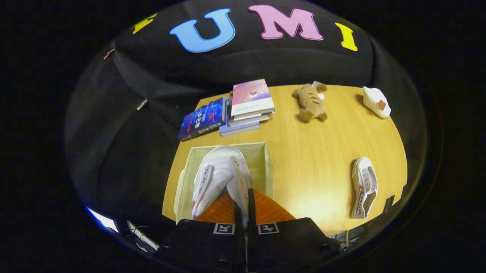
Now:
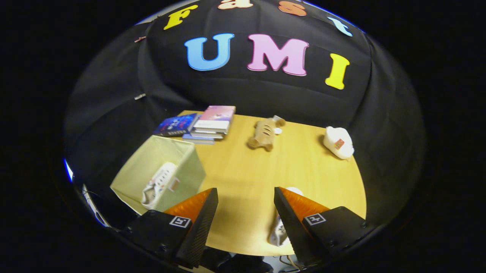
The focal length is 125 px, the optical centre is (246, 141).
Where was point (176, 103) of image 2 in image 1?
[188, 95]
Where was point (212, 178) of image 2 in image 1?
[280, 165]
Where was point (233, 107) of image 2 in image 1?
[263, 80]
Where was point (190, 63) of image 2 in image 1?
[188, 48]
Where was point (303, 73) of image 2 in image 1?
[321, 38]
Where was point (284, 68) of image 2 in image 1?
[301, 34]
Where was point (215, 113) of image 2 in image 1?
[247, 91]
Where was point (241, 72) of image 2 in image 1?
[256, 43]
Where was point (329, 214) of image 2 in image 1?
on the gripper
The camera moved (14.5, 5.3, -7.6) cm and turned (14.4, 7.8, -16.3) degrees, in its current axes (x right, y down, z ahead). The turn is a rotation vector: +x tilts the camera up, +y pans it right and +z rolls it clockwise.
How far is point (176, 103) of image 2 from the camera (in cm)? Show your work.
Match in image 1: (188, 95)
Lens distortion: too large to triangulate
Depth by eye ≈ 81.7 cm
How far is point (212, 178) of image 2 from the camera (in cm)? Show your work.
Match in image 1: (280, 165)
Lens distortion: too large to triangulate
Depth by eye ≈ 42.0 cm
